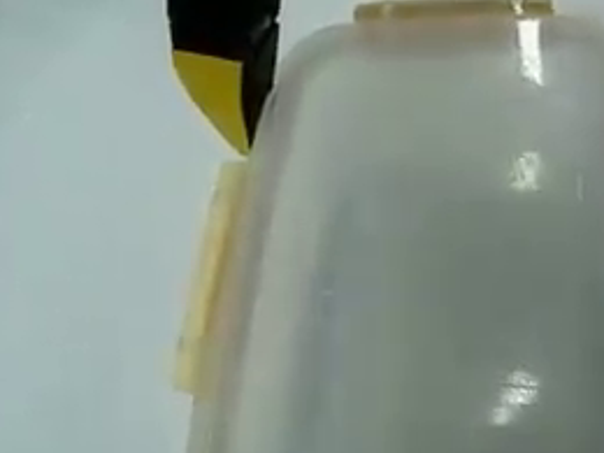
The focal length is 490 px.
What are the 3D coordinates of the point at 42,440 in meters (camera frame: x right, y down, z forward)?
(-0.150, 0.106, 0.225)

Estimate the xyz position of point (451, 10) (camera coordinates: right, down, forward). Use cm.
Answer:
(4.2, -6.8, 13.8)

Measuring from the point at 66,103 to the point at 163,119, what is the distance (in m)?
0.137

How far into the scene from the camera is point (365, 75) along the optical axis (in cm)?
14.5

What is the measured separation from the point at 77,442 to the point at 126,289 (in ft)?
0.266

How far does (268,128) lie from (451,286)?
71 millimetres

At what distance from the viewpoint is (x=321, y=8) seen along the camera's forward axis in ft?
0.897

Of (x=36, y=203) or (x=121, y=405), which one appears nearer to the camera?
(x=121, y=405)

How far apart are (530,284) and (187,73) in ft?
0.340

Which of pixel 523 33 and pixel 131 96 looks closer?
pixel 523 33

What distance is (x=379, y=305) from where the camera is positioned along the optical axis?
4.62 inches

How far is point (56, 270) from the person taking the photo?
269 mm

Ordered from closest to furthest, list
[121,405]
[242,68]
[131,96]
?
[242,68], [121,405], [131,96]

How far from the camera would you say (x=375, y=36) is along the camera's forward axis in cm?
14.8

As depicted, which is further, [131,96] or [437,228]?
[131,96]

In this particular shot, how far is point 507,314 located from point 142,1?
403 millimetres

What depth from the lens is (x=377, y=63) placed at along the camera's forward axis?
0.145m

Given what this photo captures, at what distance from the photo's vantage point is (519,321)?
0.101 meters

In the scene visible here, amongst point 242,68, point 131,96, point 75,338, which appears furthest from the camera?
point 131,96

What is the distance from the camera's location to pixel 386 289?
0.118 meters

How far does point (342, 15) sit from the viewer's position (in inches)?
10.35

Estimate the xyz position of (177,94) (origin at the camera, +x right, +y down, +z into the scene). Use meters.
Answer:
(-0.079, -0.080, 0.288)

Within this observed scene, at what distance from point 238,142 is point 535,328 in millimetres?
99
